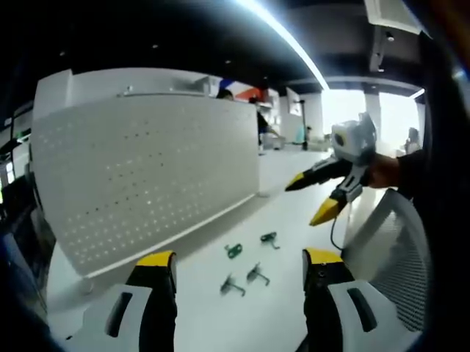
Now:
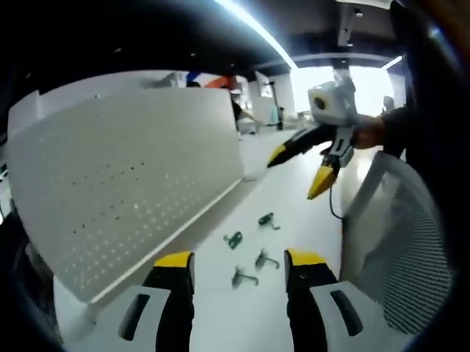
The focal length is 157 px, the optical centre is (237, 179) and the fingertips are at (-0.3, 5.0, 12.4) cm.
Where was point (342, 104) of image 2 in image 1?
[359, 143]
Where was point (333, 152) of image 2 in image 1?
[342, 188]
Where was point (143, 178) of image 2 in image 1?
[159, 177]
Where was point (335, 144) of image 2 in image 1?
[346, 180]
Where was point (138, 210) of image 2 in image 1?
[150, 205]
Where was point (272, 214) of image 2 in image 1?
[275, 233]
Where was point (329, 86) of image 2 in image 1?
[350, 125]
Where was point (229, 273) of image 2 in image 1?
[220, 280]
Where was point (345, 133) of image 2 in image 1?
[358, 171]
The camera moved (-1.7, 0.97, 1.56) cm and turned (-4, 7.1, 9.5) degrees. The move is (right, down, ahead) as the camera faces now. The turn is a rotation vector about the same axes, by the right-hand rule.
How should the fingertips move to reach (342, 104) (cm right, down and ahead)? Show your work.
Match in image 1: (359, 143)
Lens distortion: too large to triangulate
Depth by eye ≈ 17.1 cm
Right of the camera ≈ 15.4 cm
Down from the camera ≈ -10.9 cm
From the fingertips = (right, down, depth) - fingertips = (15.4, -10.9, 17.1) - (-0.3, 5.0, 12.4) = (15.7, -15.9, 4.7) cm
If I closed now, would that point be between the fingertips? no
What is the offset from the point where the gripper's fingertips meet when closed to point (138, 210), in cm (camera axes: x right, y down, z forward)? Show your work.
Match in image 1: (150, 205)
Lens distortion: too large to triangulate
Depth by eye ≈ 28.3 cm
Right of the camera ≈ -21.3 cm
Down from the camera ≈ 6.6 cm
From the fingertips = (right, down, depth) - fingertips = (-21.3, 6.6, 28.3) - (-0.3, 5.0, 12.4) = (-21.0, 1.6, 15.9) cm
If I closed now, would that point be between the fingertips? no
